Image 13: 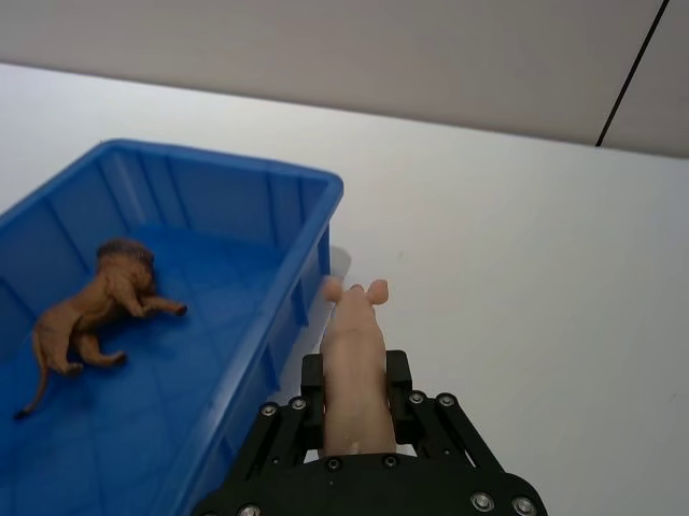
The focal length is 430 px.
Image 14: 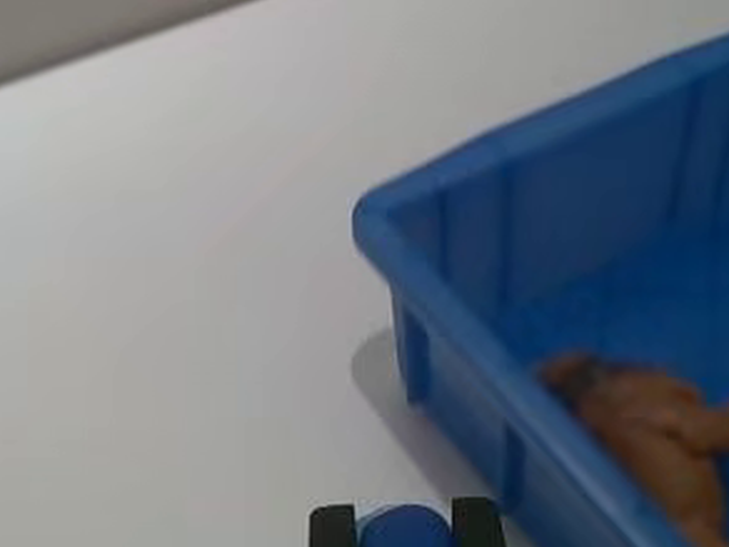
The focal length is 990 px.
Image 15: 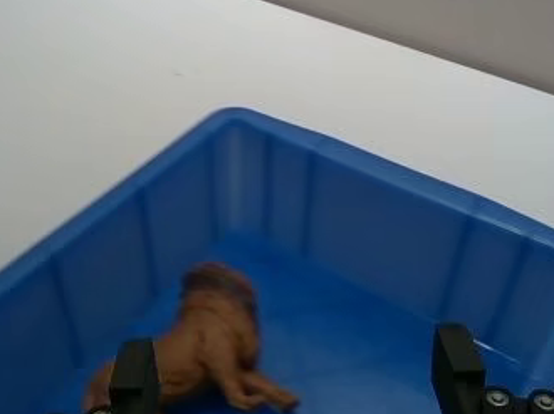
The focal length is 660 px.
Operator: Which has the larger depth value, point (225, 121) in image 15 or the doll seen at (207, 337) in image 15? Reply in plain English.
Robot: Of point (225, 121) in image 15 and the doll seen at (207, 337) in image 15, the more distant from the viewpoint is point (225, 121) in image 15.
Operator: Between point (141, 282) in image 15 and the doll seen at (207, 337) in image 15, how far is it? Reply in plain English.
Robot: Straight-line distance, the doll seen at (207, 337) in image 15 to point (141, 282) in image 15: 0.052 metres.
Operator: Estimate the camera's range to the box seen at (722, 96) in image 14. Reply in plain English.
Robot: By my estimate, the box seen at (722, 96) in image 14 is 0.318 metres from the camera.
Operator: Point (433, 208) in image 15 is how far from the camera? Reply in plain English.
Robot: The picture puts point (433, 208) in image 15 at a depth of 0.274 metres.
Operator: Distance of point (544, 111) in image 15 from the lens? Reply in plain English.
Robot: The camera's distance to point (544, 111) in image 15 comes out to 0.450 metres.
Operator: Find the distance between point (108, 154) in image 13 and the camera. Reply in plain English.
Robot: Relative to the camera, point (108, 154) in image 13 sits at a depth of 0.296 metres.
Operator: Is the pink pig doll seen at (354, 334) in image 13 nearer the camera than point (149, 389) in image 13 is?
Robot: yes
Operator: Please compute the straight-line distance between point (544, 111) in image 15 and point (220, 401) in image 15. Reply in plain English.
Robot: The vector from point (544, 111) in image 15 to point (220, 401) in image 15 has a length of 0.307 metres.
